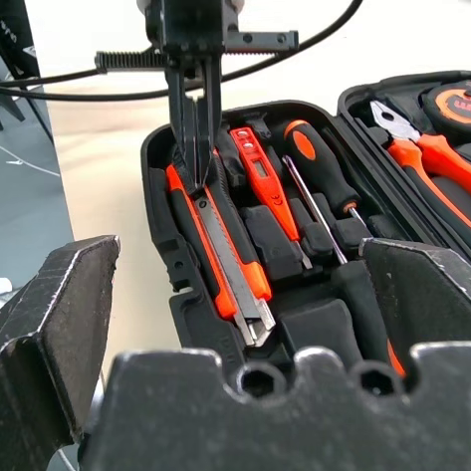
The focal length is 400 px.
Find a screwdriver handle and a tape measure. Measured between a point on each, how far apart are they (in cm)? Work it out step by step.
Screwdriver handle: at (315, 159), depth ≈ 26.2 cm
Tape measure: at (463, 112), depth ≈ 28.2 cm
Offset across the image ≈ 11.8 cm
Depth offset = 28.2 − 26.2 = 2.0 cm
Total distance = √(offset across the image² + depth offset²) = √(11.8² + 2.0²) = 12.0 cm
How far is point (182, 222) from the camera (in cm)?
23.8
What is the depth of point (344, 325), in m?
0.192
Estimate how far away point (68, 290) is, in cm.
6.8
